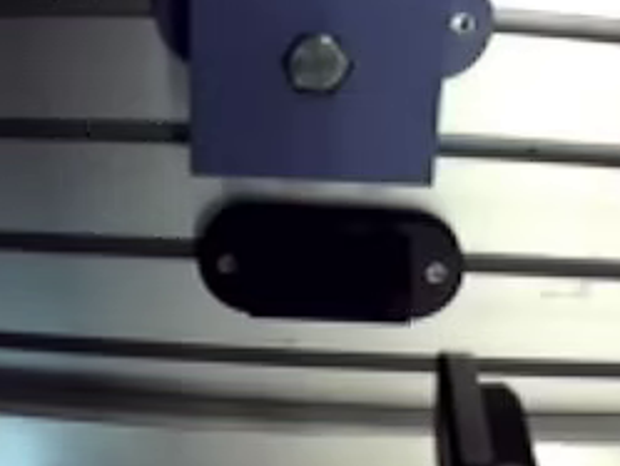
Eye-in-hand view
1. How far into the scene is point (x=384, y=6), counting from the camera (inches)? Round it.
Around 10 in
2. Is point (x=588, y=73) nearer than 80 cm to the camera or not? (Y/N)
Y
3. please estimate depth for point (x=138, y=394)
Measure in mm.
Around 419 mm
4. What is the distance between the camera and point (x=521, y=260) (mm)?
Around 385 mm
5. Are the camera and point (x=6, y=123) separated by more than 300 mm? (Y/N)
Y
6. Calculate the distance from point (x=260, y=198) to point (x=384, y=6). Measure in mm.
Around 126 mm
